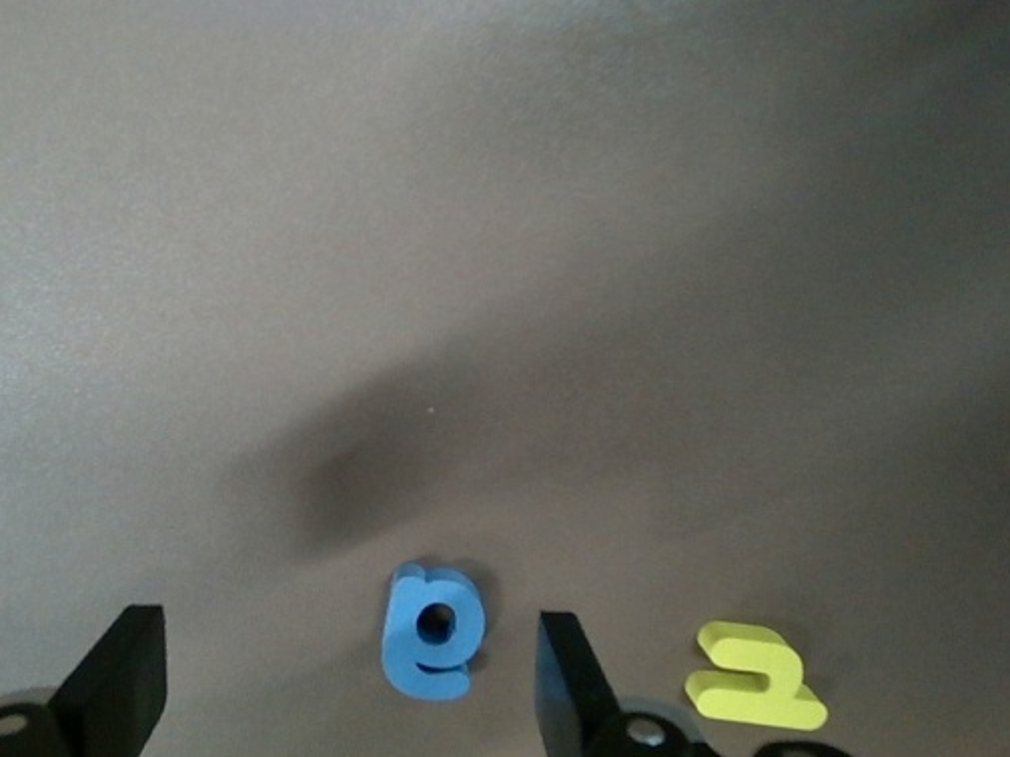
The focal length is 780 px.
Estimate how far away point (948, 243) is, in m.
0.178
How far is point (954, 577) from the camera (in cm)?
19.6
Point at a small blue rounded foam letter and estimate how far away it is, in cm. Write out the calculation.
Pixel: (435, 627)
Edges: (422, 697), (444, 569)
Span in pixels = sqrt((444 - 422)^2 + (697 - 569)^2) = 130 px
Physical span ≈ 3.3 cm
Depth = focal length * physical span / span in pixels = 780 * 3.3 / 130 = 19.8 cm
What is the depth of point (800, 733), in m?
0.205
